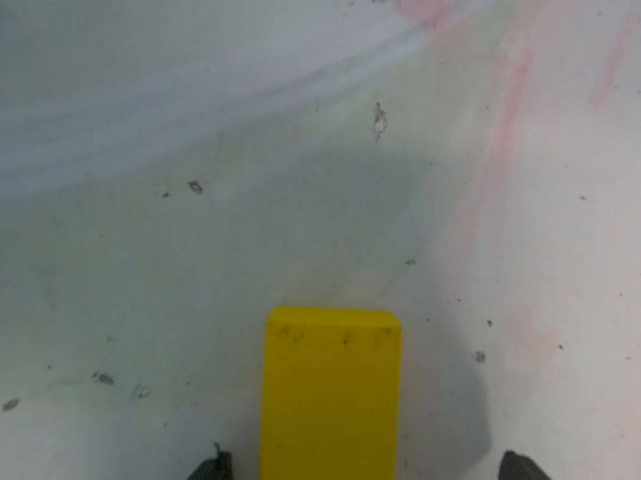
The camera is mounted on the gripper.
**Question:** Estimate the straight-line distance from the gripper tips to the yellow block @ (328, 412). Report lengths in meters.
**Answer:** About 0.022 m straight-line.

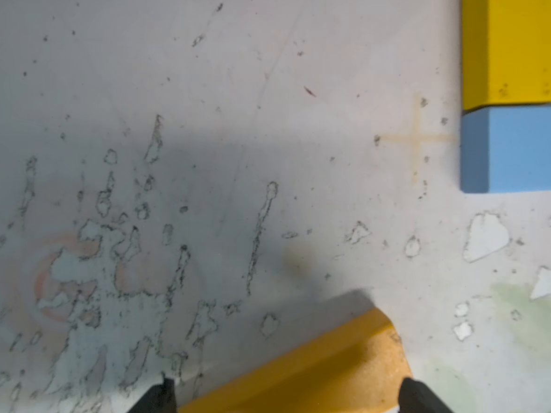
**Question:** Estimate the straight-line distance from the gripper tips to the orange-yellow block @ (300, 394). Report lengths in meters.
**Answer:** About 0.022 m straight-line.

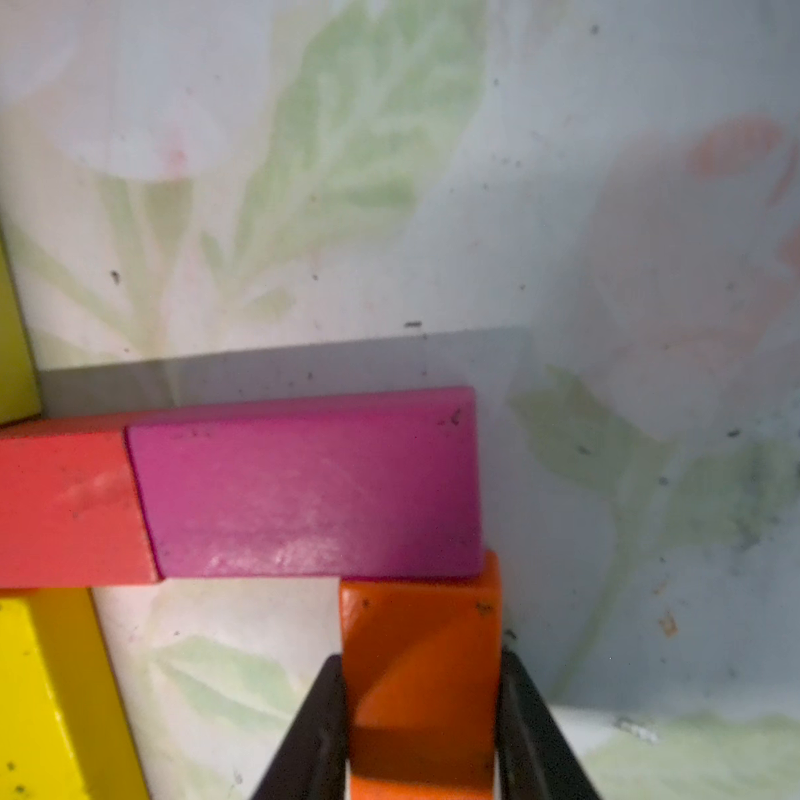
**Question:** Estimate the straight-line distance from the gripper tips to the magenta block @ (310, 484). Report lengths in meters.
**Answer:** About 0.048 m straight-line.

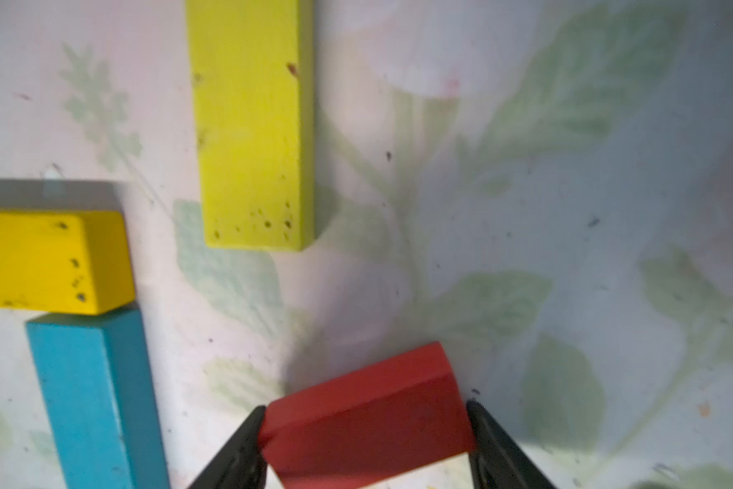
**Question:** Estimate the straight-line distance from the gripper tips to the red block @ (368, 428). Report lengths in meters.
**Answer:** About 0.015 m straight-line.

